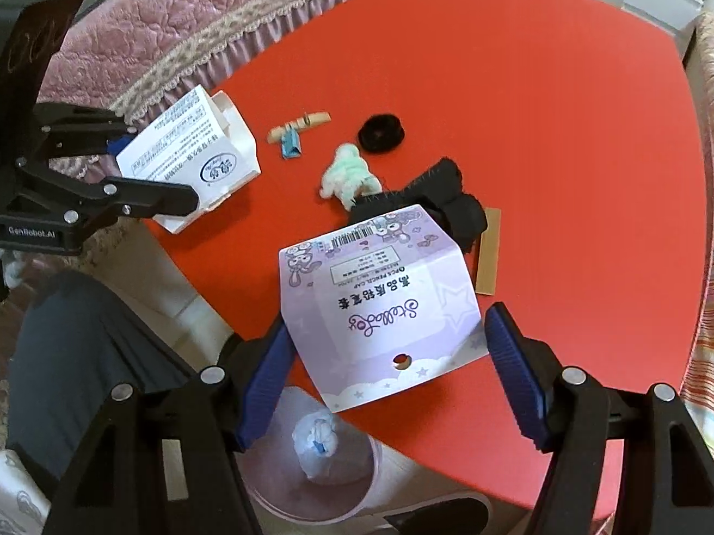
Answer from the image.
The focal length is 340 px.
Distance of the wooden stick at column 488, row 248 relative to the lilac carton at column 380, row 306? Use a full sentence. The straight-line distance between the lilac carton at column 380, row 306 and the wooden stick at column 488, row 248 is 11 cm.
